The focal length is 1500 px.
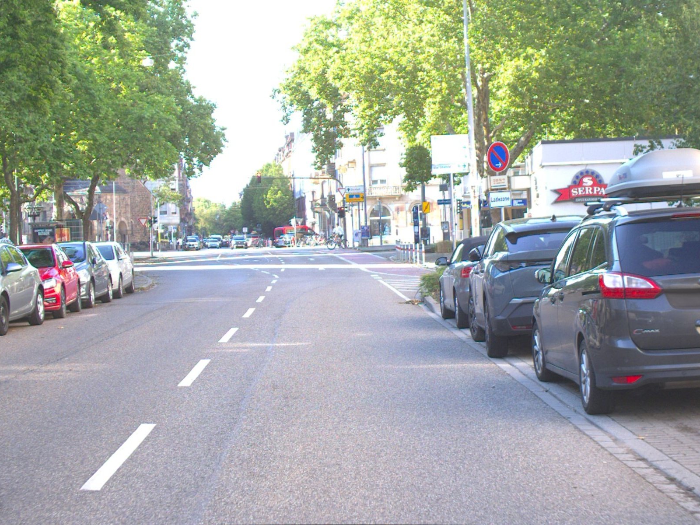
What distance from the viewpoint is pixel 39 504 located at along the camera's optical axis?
835cm

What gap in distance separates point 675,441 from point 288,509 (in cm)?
378

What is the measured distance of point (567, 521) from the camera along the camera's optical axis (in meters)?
7.96

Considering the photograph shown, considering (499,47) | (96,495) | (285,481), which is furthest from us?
(499,47)

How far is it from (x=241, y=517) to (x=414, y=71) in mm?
55681

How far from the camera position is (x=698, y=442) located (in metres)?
10.8

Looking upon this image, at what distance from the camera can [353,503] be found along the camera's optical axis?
8467mm

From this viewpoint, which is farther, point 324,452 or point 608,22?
point 608,22

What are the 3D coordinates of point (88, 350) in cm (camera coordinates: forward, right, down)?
(1932, -337, 113)

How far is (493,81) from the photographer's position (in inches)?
2783

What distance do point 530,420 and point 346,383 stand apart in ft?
11.0

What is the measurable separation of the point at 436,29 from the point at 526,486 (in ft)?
180

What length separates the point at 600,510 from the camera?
322 inches

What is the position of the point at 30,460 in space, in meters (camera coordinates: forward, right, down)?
(9.93, -2.12, 1.30)

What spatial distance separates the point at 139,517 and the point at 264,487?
45.1 inches

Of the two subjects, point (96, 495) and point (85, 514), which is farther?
point (96, 495)

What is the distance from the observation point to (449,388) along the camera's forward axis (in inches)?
577

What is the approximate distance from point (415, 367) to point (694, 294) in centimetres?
574

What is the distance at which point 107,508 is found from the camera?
8.23 metres

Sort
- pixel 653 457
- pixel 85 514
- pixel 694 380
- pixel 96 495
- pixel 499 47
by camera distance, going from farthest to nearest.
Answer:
pixel 499 47 > pixel 694 380 > pixel 653 457 > pixel 96 495 > pixel 85 514

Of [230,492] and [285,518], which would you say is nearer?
[285,518]

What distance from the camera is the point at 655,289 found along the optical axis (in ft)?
38.1

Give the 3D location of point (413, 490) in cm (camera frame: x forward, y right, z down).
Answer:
(888, 38, 134)
